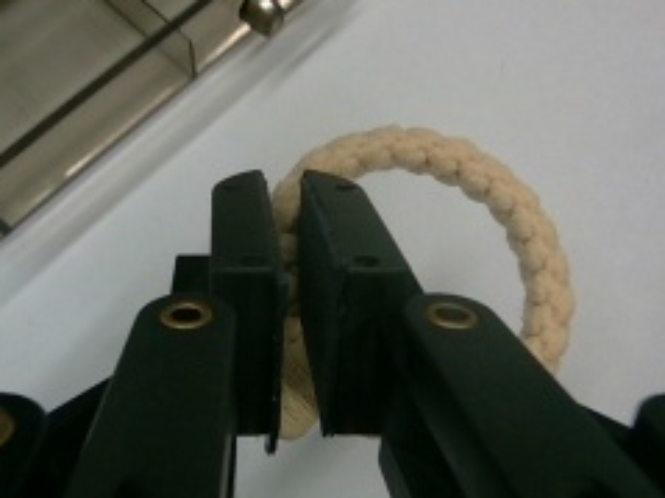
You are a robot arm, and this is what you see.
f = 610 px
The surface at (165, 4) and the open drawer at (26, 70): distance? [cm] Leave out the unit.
5.0
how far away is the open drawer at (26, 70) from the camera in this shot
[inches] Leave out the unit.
7.0
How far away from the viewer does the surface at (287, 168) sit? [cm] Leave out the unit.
17.8
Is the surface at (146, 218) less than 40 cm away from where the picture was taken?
yes
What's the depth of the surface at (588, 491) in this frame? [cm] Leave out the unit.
4.5
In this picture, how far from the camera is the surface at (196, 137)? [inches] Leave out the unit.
7.0
